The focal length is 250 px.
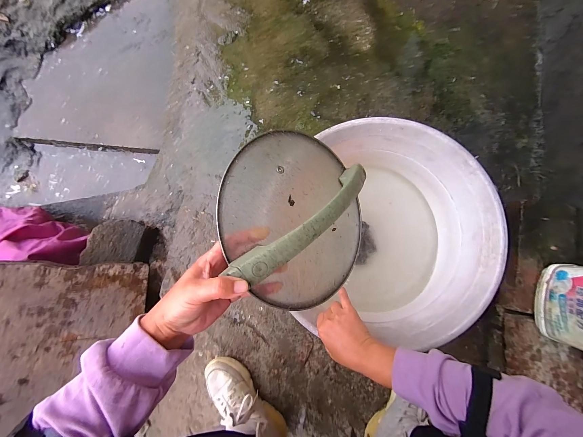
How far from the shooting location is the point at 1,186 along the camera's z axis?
916 mm

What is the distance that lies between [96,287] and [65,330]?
0.340ft

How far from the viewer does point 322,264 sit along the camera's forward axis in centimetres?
34.2

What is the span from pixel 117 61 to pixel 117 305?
0.79m

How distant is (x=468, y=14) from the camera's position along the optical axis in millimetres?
647

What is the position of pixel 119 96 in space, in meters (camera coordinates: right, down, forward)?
(-0.571, -0.408, 0.827)

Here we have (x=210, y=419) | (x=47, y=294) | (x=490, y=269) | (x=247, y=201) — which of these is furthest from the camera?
(x=210, y=419)

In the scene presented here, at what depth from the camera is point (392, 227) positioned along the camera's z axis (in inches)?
25.06

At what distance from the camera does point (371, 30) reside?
2.225 feet

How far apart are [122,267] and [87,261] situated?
4.46 inches

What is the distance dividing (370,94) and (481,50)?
319 millimetres

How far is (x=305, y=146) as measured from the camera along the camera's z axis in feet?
1.17

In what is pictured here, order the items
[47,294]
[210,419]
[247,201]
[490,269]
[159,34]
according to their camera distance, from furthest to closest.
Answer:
[159,34] → [210,419] → [47,294] → [490,269] → [247,201]

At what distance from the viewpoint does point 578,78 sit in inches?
21.27

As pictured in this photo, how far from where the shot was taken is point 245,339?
0.63 metres

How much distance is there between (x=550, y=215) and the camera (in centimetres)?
52.2

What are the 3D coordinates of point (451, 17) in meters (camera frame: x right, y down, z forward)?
(0.422, -0.528, 0.653)

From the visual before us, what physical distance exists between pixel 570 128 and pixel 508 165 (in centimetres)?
12.2

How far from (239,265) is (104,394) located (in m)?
0.17

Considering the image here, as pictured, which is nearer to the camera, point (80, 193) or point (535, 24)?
point (535, 24)

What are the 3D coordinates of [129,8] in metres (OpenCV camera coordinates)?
(-0.560, -0.725, 0.858)

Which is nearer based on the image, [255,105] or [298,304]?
[298,304]

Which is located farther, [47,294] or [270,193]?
[47,294]
